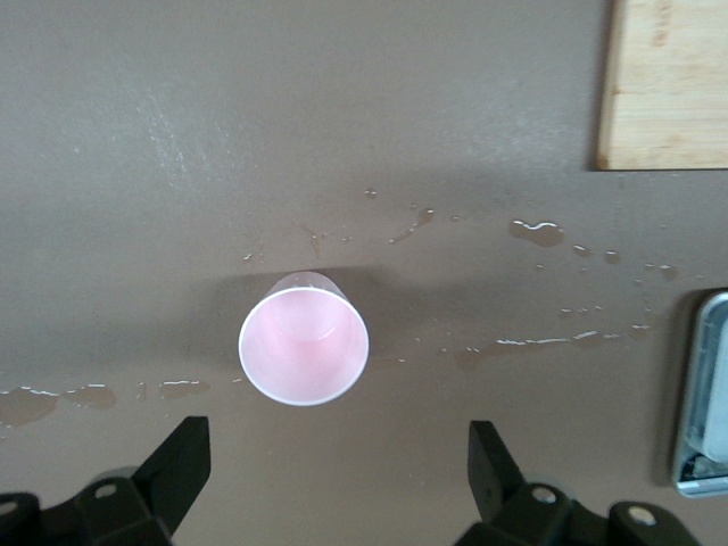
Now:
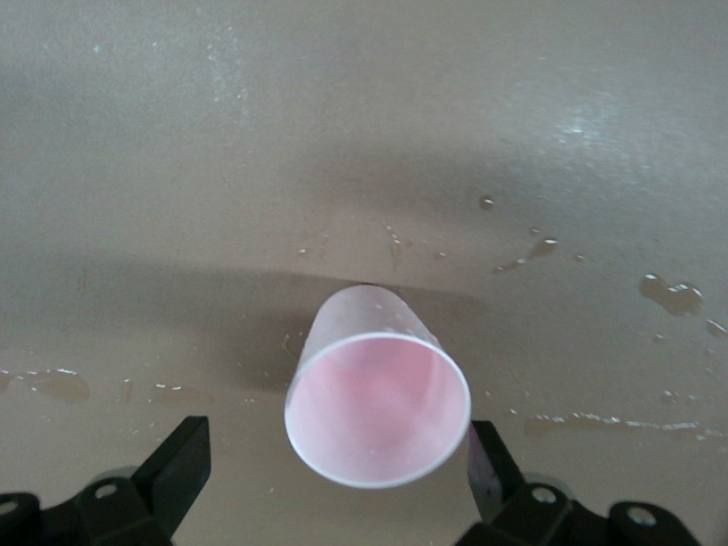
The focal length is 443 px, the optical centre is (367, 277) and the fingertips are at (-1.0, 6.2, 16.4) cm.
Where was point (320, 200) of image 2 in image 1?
[250, 218]
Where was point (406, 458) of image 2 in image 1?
[338, 380]
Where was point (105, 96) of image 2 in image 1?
[87, 179]
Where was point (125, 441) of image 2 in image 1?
[149, 433]
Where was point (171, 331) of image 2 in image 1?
[165, 337]
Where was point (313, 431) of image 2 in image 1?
[270, 375]
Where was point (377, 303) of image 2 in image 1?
[297, 277]
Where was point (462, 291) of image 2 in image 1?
[373, 262]
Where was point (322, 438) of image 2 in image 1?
[279, 380]
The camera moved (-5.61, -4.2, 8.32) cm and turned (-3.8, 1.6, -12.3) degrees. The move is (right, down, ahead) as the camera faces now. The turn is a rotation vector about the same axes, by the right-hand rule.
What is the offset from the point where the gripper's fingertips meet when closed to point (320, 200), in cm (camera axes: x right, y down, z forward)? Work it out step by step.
Same point in image 1: (250, 218)
Lens distortion: small
With the camera's turn undone = (250, 218) rotated by (3.8, -1.6, 12.3) degrees = (254, 162)
Disparity in x = 254 - 320 = -66 px
Pixels from centre = 254 - 367 = -113 px
Depth = (focal length × move right - pixels from centre × move ahead) / disparity = (443 × (-5.61) - (-113) × 8.32) / (-66) = (-2485.23 - (-940.16)) / (-66) = -1545.07 / (-66) = 23.4 cm
Right of the camera = (x - centre x) × depth / focal length = (320 - 367) × 23.4 / 443 = -2.5 cm
Down from the camera = (y - centre y) × depth / focal length = (200 - 277) × 23.4 / 443 = -4.1 cm
Offset = (right, down, depth) - fingertips = (-2.5, -4.1, 23.4) - (-1.0, 6.2, 16.4) = (-1.5, -10.3, 7.0) cm
Between the fingers? no
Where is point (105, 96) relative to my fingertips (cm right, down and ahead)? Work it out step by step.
Same point in image 1: (87, 179)
Lens distortion: small
With the camera's turn undone = (87, 179) rotated by (3.8, -1.6, 12.3) degrees = (95, 84)
Disparity in y = 84 - 96 = -12 px
Pixels from centre = 84 - 277 = -193 px
Depth = (focal length × move down - pixels from centre × move ahead) / disparity = (443 × (-4.2) - (-193) × 8.32) / (-12) = (-1860.6 - (-1605.76)) / (-12) = -254.84 / (-12) = 21.2 cm
Right of the camera ≈ -12.7 cm
Down from the camera ≈ -8.9 cm
Offset = (right, down, depth) - fingertips = (-12.7, -8.9, 21.2) - (-1.0, 6.2, 16.4) = (-11.7, -15.1, 4.8) cm
Between the fingers? no
